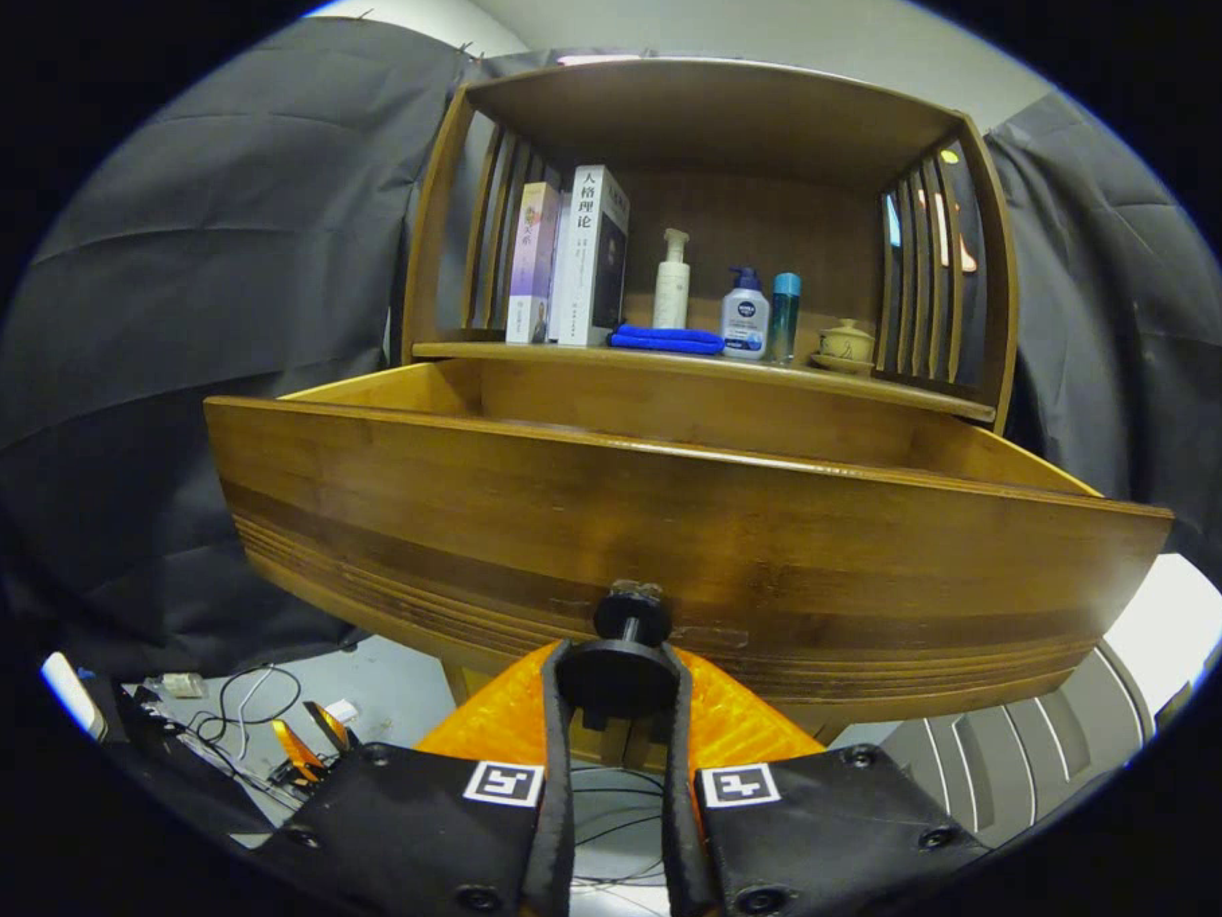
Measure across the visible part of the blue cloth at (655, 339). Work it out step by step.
True span ≈ 13.7 cm
Edge pixels: (611, 336), (725, 344)
Span in the image = √((725 − 611)² + (344 − 336)²) = 114 px
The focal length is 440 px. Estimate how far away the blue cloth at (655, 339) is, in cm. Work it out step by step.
Depth = focal length × true span / span in the image = 440 × 13.7 / 114 = 52.9 cm
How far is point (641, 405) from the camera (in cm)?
42.6
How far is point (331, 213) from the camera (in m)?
0.59
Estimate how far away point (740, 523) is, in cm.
13.6
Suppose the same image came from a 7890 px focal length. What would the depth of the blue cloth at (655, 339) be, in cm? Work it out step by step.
Depth = focal length × true span / span in the image = 7890 × 13.7 / 114 = 948.2 cm
